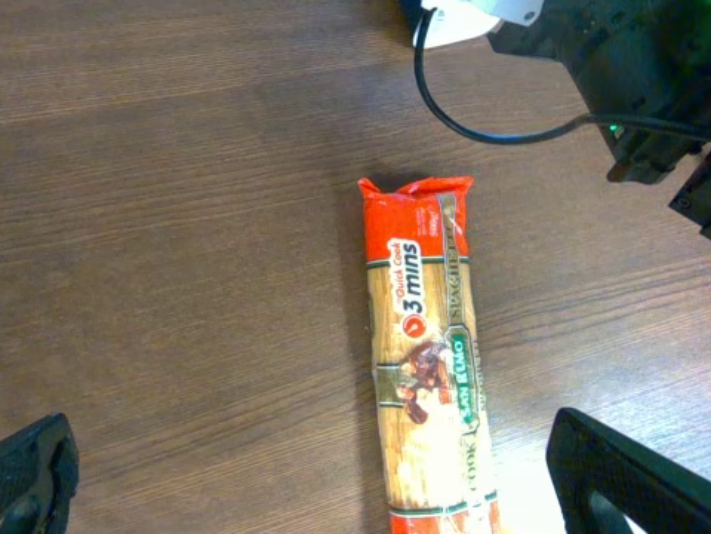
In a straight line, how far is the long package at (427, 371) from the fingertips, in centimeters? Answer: Estimated at 27 centimeters.
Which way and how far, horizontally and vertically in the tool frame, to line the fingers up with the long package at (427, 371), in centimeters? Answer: Go 8 centimeters to the right and 15 centimeters down.
